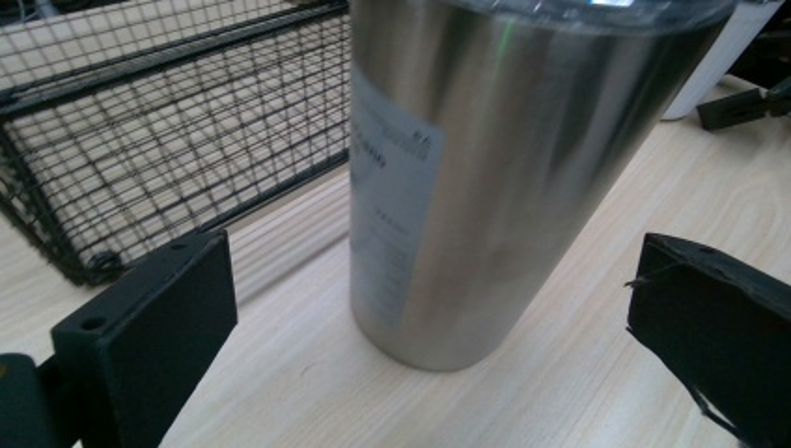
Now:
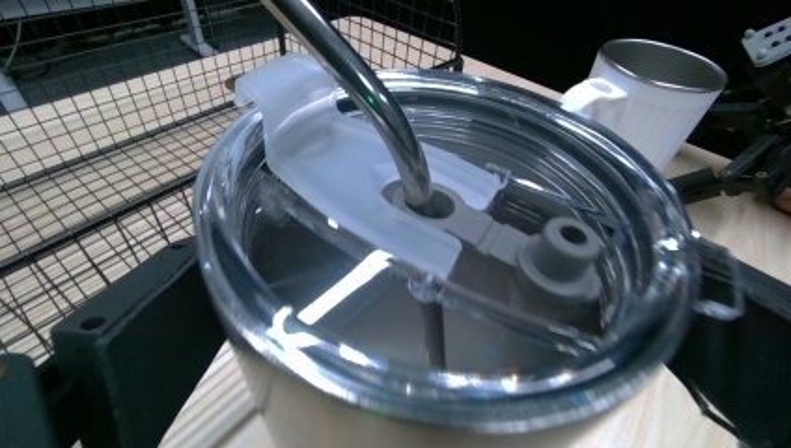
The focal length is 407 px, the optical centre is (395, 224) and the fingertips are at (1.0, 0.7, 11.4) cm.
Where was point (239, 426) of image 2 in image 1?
[310, 259]
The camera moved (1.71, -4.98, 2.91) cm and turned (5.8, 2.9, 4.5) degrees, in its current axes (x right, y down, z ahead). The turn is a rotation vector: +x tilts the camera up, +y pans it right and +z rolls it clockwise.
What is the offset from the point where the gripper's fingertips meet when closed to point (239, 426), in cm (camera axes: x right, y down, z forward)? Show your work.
In image 1: (310, 259)
Lens distortion: small
Corrected for the turn = (310, 259) rotated by (-5.8, -2.9, -4.5) degrees = (292, 309)
Parallax in y = 309 - 426 = -117 px
Pixels from centre = 309 - 224 = 85 px
Depth = (focal length · move down - pixels from centre · move ahead) / parallax = (407 · (-4.98) - 85 · 2.91) / (-117) = (-2026.86 - 247.35) / (-117) = -2274.21 / (-117) = 19.4 cm
Right of the camera ≈ -7.6 cm
Down from the camera ≈ 9.7 cm
From the fingertips = (right, down, depth) - fingertips = (-7.6, 9.7, 19.4) - (1.0, 0.7, 11.4) = (-8.6, 9.0, 8.0) cm
Between the fingers? no
